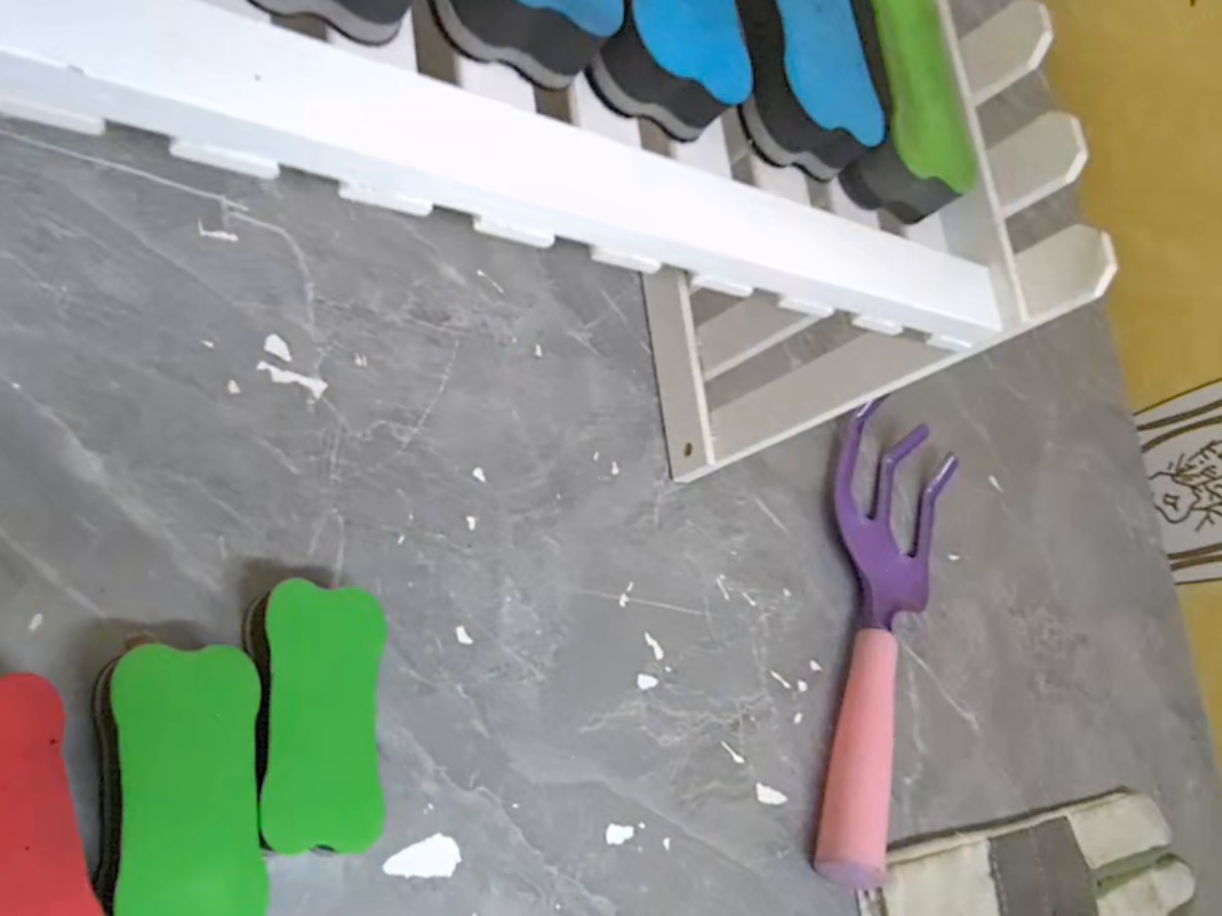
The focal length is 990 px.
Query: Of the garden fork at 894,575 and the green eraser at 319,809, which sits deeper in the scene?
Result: The garden fork
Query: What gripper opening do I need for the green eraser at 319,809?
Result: Roughly 3.1 centimeters
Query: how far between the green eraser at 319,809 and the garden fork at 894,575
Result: Roughly 30.3 centimeters
